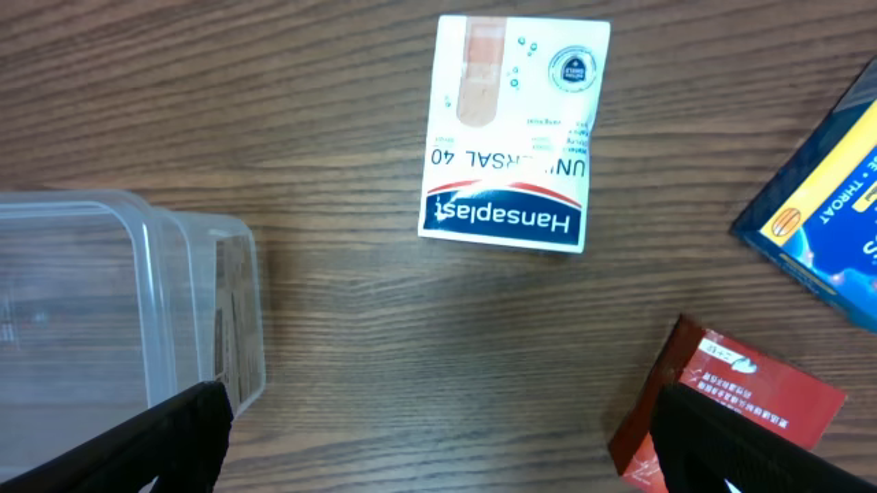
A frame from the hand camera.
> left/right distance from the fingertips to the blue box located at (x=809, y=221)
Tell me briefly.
Probably 17.1 cm right.
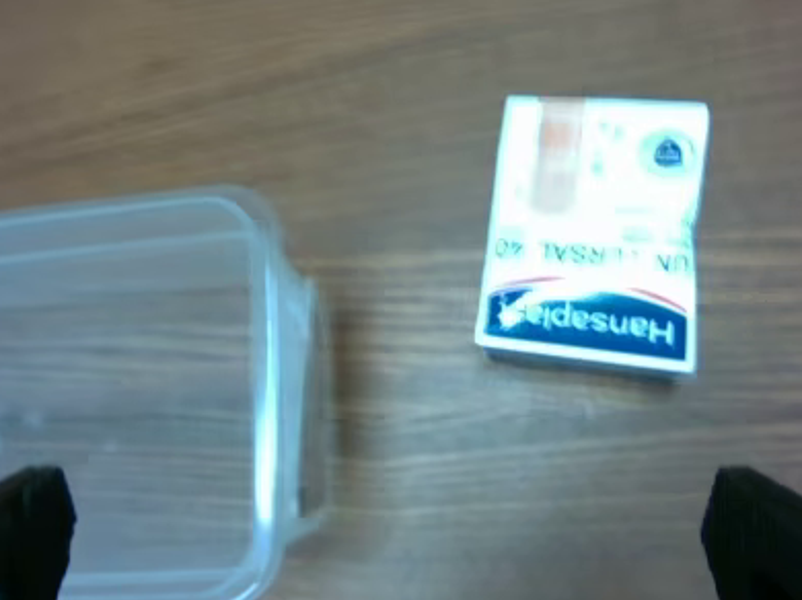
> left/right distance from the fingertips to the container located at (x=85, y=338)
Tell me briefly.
Probably 14.9 cm left.
